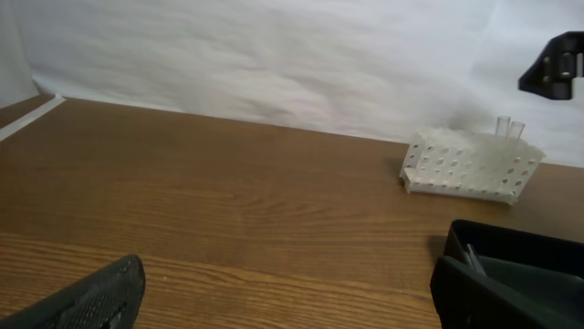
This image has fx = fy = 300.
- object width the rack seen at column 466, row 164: 10.1cm.
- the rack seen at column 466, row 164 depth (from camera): 45.3cm.
